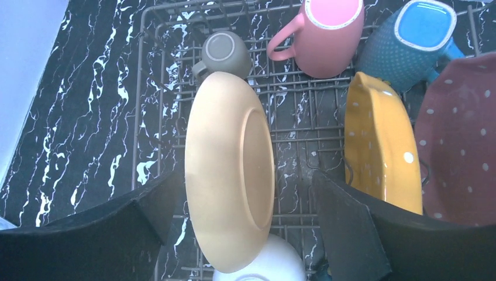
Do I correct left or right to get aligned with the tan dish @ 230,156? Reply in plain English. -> From what I can see, left.
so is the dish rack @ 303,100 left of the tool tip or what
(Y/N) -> N
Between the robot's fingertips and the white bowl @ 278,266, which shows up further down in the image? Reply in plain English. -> The white bowl @ 278,266 is further down in the image.
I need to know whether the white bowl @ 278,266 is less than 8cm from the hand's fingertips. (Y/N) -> N
